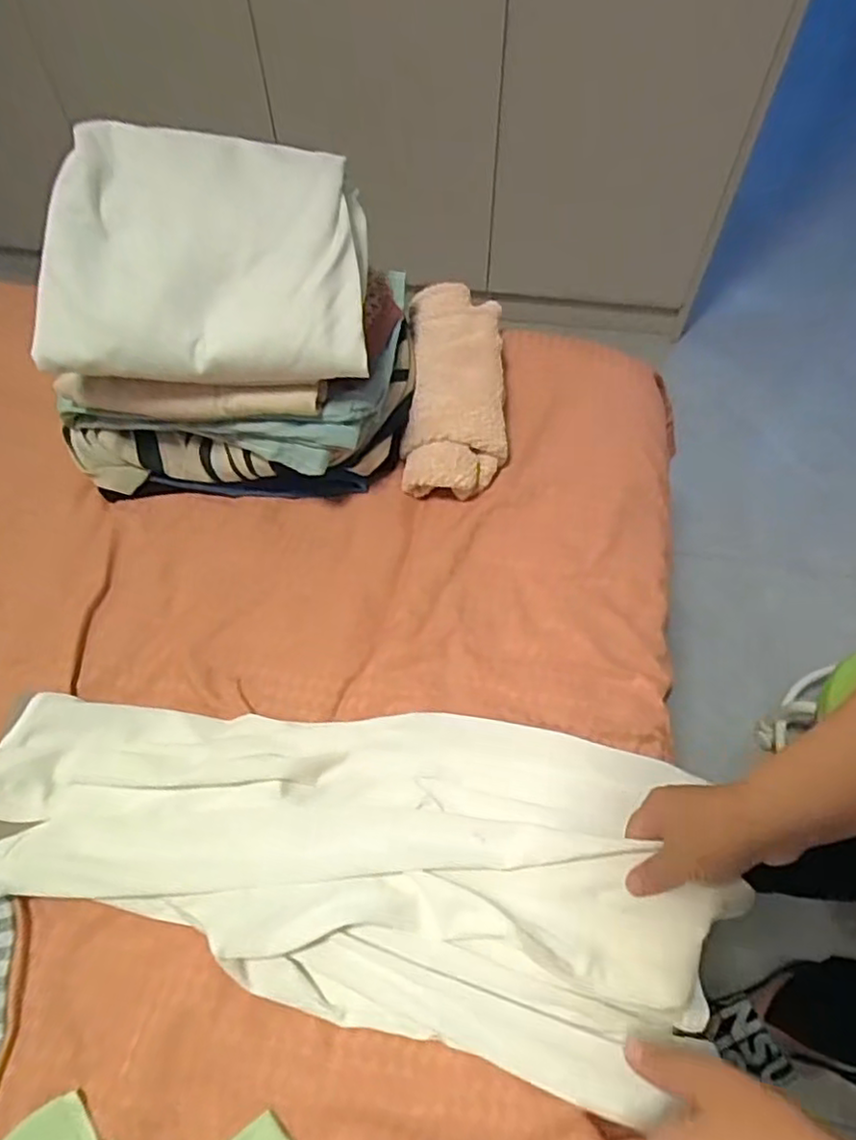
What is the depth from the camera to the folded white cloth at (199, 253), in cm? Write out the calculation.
Opposite edges: (41, 253), (367, 253)
True size across the line of sight ≈ 26.6 cm
Apparent size = 367 - 41 = 326 px
Focal length ≈ 680 px
Distance = focal length * true size / apparent size = 680 * 26.6 / 326 = 55.5 cm
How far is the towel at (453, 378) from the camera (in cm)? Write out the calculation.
Opposite edges: (464, 285), (452, 494)
True size across the line of sight ≈ 21.8 cm
Apparent size = sqrt((464 - 452)^2 + (494 - 285)^2) = 209 px
Distance = focal length * true size / apparent size = 680 * 21.8 / 209 = 70.9 cm
